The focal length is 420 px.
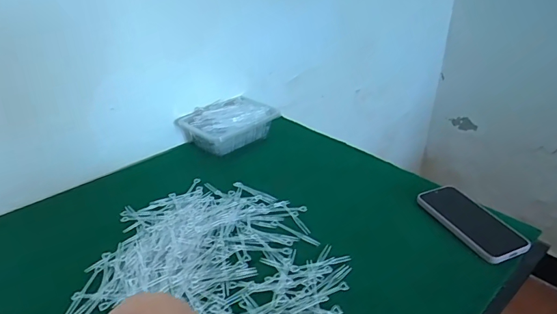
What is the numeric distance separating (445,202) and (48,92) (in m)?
0.731

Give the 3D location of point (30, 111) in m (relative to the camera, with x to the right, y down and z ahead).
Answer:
(-0.461, -0.084, 0.772)

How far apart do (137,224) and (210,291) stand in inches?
7.07

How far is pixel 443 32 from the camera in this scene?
140.2cm

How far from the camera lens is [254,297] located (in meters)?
0.504

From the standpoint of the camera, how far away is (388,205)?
0.661 meters

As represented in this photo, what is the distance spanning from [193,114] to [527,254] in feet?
2.002

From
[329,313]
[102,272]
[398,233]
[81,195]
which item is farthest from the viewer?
[81,195]

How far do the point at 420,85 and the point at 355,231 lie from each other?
857mm

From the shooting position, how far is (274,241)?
59.4 centimetres

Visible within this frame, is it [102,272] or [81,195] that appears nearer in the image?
[102,272]

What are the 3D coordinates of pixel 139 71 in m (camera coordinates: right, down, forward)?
(-0.274, -0.169, 0.821)

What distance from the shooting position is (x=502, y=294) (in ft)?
1.696

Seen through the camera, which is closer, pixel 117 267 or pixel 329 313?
pixel 329 313

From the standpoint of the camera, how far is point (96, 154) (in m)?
0.801

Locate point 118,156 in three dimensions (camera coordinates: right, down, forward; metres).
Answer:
(-0.311, -0.001, 0.808)

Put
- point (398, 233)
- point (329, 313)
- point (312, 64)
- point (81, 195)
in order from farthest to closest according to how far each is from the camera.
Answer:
point (312, 64), point (81, 195), point (398, 233), point (329, 313)

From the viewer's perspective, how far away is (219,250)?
0.573 metres

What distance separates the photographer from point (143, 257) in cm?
55.4

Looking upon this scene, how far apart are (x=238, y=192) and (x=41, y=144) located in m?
0.393

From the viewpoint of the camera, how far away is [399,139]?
4.742 feet

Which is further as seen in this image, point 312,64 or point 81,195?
point 312,64

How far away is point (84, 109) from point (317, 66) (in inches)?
24.55
